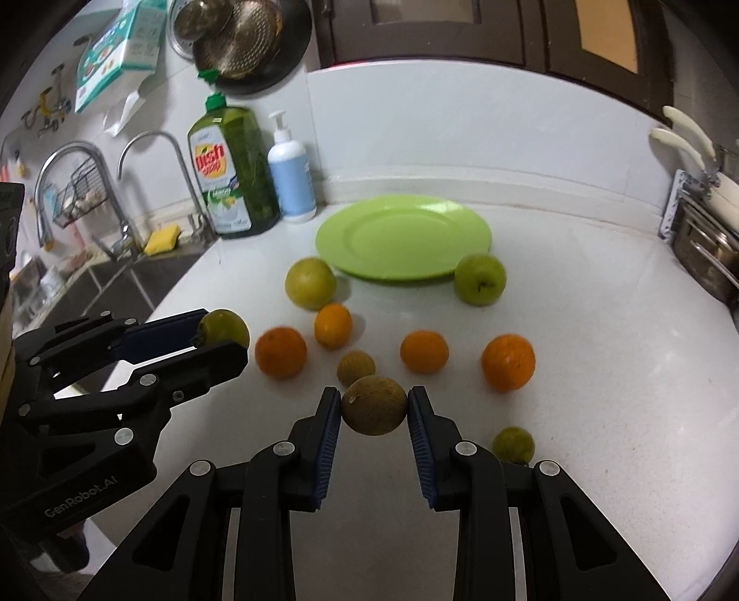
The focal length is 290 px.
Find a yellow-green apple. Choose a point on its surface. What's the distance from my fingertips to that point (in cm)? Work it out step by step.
Where the fingertips would meet: pixel (375, 396), depth ≈ 12.9 cm
Yellow-green apple: pixel (311, 283), depth ≈ 24.9 cm
Forward = object depth - fingertip depth = 24.9 - 12.9 = 12.0 cm
Right of the fingertips ≈ -5.7 cm
Down from the fingertips ≈ -6.7 cm
Distance = √(forward² + right² + down²) = √(12.0² + (-5.7)² + (-6.7)²) = 14.9 cm
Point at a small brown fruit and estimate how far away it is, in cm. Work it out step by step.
Position in the image: (356, 368)
Opposite edges: (336, 374), (371, 358)
Size in the image = √((371 - 336)² + (374 - 358)²) = 38 px
Real size ≈ 2.8 cm
Depth = focal length × real size / size in the image = 290 × 2.8 / 38 = 21.4 cm
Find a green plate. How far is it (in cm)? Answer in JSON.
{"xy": [402, 236], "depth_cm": 35.9}
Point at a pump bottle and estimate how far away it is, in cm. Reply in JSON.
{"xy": [291, 178], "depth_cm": 37.7}
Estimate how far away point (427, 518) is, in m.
0.137
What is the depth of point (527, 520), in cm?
5.5
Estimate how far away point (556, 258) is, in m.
0.310
